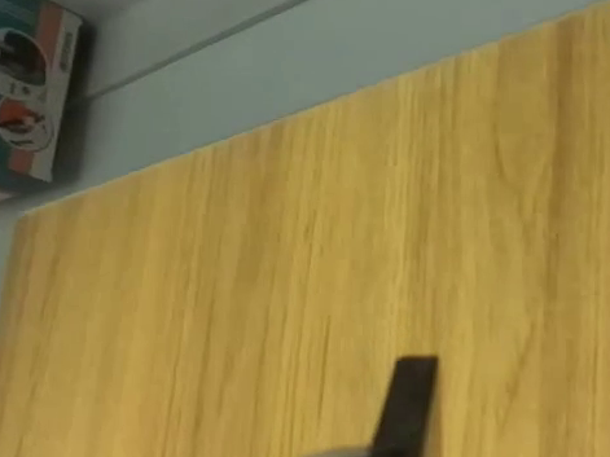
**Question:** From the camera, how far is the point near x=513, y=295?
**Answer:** 0.258 metres.

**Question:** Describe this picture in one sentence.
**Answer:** A tilted, slightly blurry view shows a yellowish-brown wooden surface with a dark bar-shaped object at the bottom, a grey area along the top, and part of a colourful printed box in the top left corner.

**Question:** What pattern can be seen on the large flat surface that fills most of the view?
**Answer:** It has a streaky wood-grain pattern.

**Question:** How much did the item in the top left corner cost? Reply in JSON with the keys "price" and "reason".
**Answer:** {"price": null, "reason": "The photo doesn't show what the item cost."}

